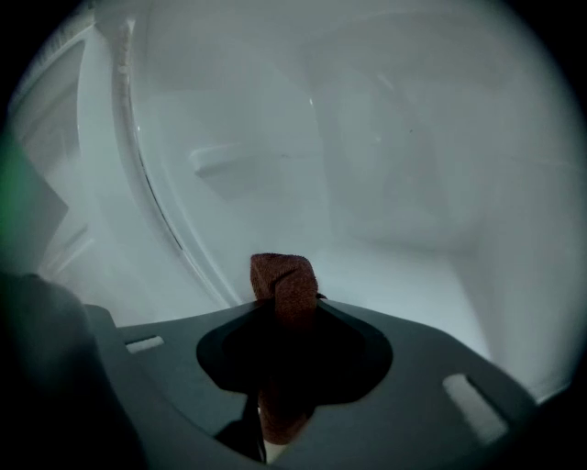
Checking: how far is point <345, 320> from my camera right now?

6.5 cm

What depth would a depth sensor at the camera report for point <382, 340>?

4.5 cm

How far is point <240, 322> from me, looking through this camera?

6.4 cm

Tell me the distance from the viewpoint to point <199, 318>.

6.1 cm

